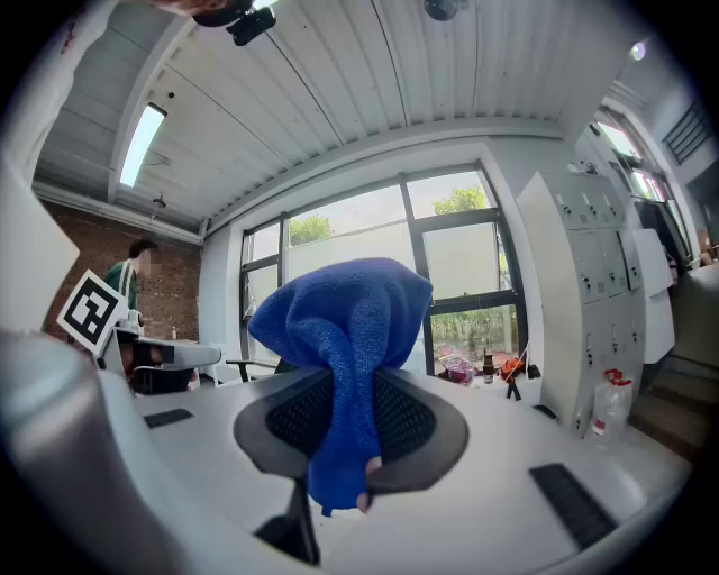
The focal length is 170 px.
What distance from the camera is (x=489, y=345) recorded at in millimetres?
1378

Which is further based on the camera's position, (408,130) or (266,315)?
(408,130)

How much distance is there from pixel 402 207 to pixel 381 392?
197.9cm

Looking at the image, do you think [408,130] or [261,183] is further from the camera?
[261,183]

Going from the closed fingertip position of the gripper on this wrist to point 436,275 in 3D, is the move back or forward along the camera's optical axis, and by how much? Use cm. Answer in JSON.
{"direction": "forward", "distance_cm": 147.8}

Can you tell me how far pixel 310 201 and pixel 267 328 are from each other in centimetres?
238.5

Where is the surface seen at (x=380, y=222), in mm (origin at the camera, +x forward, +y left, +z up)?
(1836, -247, 685)

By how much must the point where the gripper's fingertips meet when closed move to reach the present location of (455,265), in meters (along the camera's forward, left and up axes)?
(1.435, -0.968, 0.233)

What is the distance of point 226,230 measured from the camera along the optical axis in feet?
7.731

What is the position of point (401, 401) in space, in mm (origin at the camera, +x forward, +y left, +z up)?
(69, -20, -55)

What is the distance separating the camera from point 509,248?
4.155ft

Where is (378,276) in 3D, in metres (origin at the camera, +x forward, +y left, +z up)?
(0.104, -0.012, 0.004)

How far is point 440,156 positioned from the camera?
145.8 cm

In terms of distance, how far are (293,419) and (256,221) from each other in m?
3.006

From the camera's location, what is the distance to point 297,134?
1.378m

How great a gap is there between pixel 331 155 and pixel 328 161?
0.083m

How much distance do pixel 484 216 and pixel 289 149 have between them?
221.4cm

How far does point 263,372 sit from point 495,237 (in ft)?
10.330

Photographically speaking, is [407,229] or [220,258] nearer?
[407,229]

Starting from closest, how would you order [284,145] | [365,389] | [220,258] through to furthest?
[365,389], [284,145], [220,258]

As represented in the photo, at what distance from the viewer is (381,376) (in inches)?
3.32

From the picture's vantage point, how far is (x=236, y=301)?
2307mm

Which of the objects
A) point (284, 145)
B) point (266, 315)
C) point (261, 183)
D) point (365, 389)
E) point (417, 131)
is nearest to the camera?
point (365, 389)

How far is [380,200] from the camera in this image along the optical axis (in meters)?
1.874

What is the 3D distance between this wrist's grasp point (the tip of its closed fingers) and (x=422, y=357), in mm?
930

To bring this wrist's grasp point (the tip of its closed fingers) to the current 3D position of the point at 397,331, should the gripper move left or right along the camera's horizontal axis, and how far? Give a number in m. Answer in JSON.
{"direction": "right", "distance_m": 0.031}

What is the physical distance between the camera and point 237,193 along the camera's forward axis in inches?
80.81
